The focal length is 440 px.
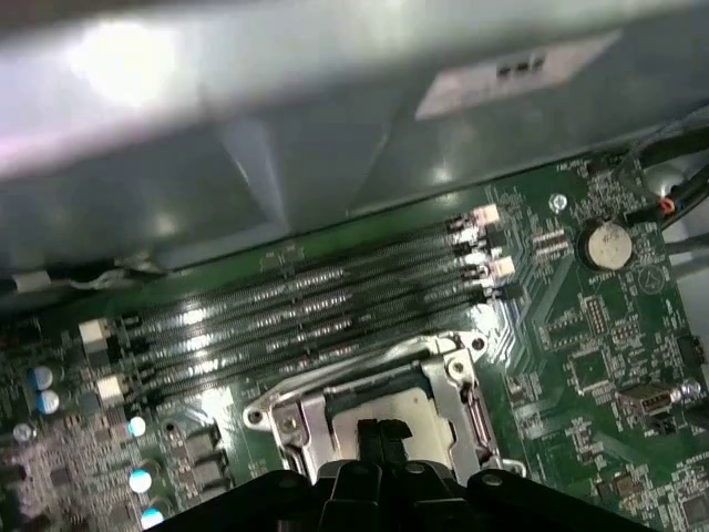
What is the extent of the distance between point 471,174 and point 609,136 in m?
0.059

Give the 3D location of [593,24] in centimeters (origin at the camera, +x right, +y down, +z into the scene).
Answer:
(3.4, -3.4, 6.1)

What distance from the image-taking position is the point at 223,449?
17.0cm

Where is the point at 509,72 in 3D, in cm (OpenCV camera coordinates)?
(2.5, -3.1, 6.8)

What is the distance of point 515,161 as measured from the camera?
0.520 feet

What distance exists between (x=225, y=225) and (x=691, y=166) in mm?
221

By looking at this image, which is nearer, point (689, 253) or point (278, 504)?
point (278, 504)

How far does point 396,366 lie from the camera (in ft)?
0.574

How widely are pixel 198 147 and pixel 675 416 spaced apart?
223 mm

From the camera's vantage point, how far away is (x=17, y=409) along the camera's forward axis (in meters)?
0.162

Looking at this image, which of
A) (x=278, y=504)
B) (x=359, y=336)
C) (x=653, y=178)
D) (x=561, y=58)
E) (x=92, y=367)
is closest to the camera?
(x=561, y=58)

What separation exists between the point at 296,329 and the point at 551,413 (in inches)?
4.44

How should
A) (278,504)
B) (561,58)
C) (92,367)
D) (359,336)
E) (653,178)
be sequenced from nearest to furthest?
(561,58)
(278,504)
(92,367)
(359,336)
(653,178)

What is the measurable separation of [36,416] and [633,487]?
243 millimetres

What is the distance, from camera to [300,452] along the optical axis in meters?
0.168

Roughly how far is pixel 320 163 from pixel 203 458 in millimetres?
128

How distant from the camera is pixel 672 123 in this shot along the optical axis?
0.551ft

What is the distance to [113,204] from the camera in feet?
0.277

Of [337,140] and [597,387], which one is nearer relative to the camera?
[337,140]

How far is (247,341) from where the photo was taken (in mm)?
171

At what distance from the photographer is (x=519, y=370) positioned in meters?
0.183

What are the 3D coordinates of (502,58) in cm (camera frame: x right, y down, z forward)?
(2.2, -3.0, 6.2)

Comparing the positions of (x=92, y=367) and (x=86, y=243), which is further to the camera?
(x=92, y=367)
